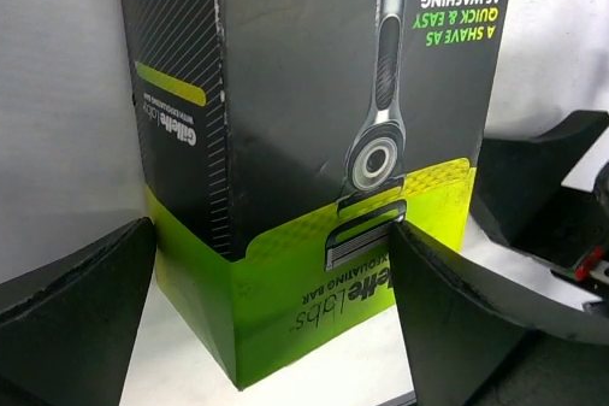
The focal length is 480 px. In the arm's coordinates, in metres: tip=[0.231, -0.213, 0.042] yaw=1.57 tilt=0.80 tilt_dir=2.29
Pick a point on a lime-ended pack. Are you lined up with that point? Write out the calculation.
Lime-ended pack: pixel (313, 19)
Where the gripper would land if lowered straight down: (272, 227)
Offset right in the image ≈ -0.009 m, after correcting for the viewing angle (in raw pixels, the point is right of the landing spot)
Offset up in the image ≈ 0.065 m
Image right, in the arm's axes = (cos(yaw), sin(yaw)) = (cos(1.57), sin(1.57)) = (0.001, 1.000)
Image up, in the arm's axes = (-sin(yaw), cos(yaw)) = (-1.000, 0.001)
Move = offset right × image right + offset up × image up = -0.009 × (0.001, 1.000) + 0.065 × (-1.000, 0.001) = (-0.065, -0.009) m
Target = tip + move = (0.231, -0.213) + (-0.065, -0.009) = (0.166, -0.222) m
Length of the move = √((-0.065)² + (-0.009)²) = 0.066 m
Lined up (within 0.02 m)? 0.066 ≥ 0.02, so no
